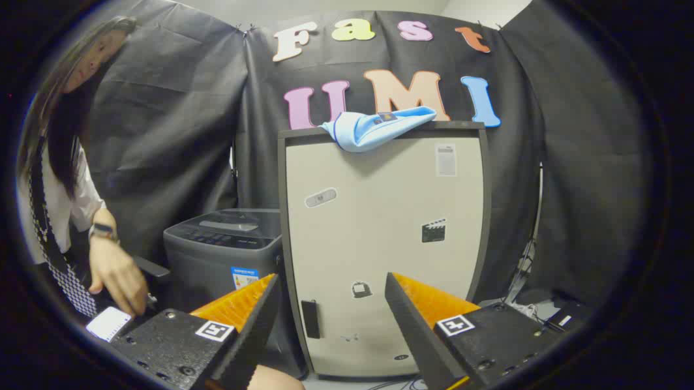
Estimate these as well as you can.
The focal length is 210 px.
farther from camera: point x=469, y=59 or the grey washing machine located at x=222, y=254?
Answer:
Point x=469, y=59.
